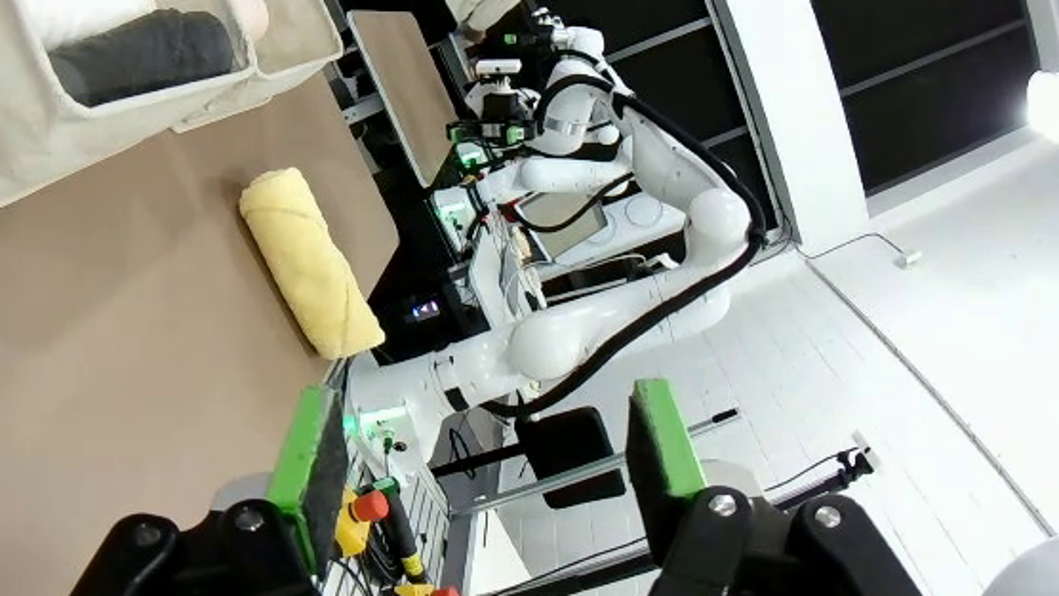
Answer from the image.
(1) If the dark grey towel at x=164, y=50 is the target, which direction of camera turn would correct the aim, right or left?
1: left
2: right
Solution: 1
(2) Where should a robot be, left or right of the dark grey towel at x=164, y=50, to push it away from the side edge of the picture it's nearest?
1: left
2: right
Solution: 1
